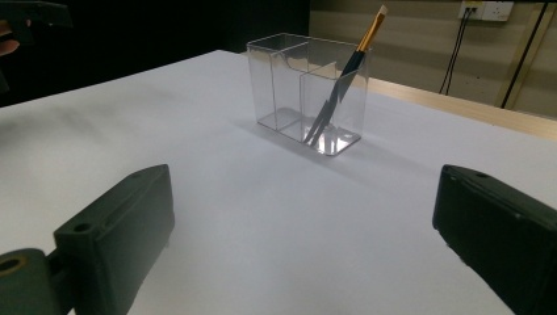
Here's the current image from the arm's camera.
depth reading for the holder: 0.280 metres
width of the holder in scene: 0.130 metres
line length the stick @ x=348, y=68 to the holder @ x=306, y=92: 0.047 metres
depth reading for the stick: 0.278 metres
